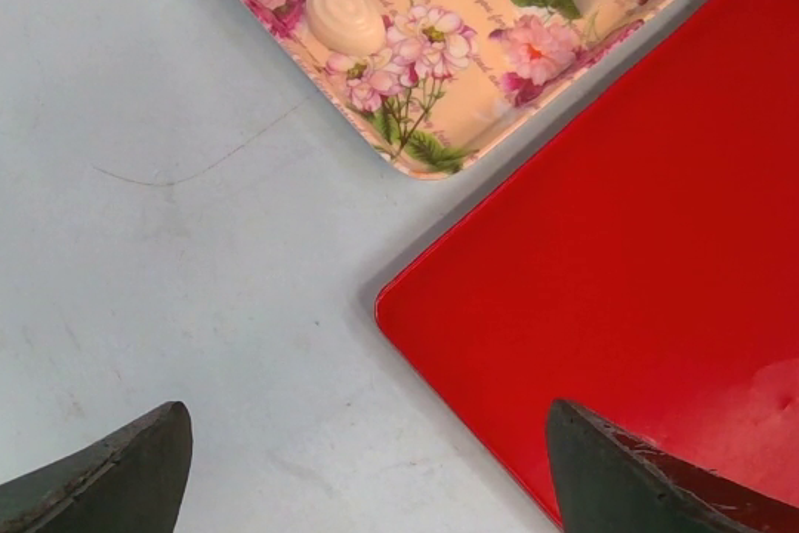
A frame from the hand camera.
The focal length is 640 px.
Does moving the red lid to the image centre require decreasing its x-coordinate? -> Yes.
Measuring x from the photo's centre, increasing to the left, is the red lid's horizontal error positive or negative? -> Negative.
